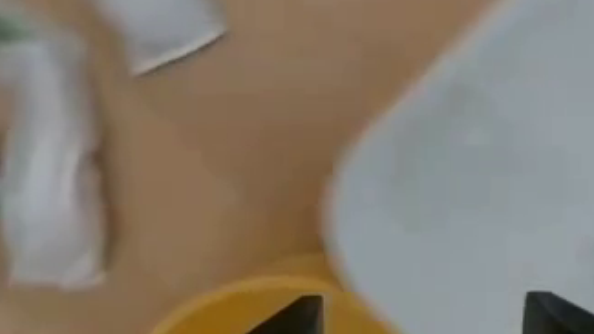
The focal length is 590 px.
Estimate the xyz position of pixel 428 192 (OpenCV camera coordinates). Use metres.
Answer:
(0.045, 0.009, 0.197)

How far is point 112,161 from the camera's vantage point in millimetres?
215

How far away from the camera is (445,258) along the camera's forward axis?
19.8cm

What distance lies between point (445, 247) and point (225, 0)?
110mm

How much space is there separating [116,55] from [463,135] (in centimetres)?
12.0

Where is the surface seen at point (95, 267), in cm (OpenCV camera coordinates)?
(-7.1, 3.6, 21.8)

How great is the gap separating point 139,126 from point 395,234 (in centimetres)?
9.5

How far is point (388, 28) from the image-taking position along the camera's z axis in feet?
0.640

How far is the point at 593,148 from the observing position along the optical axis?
18.5cm

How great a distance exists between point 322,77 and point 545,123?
75 millimetres

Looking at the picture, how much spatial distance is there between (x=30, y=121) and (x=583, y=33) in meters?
0.185

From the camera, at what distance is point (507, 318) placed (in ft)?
0.646

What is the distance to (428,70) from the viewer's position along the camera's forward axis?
0.637 ft

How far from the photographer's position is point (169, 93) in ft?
0.686

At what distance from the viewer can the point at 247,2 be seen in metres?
0.202

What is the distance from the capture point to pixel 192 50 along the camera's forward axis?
204 mm

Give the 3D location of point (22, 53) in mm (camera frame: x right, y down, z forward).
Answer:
(-92, -38, 214)

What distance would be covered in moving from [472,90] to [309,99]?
0.054 m
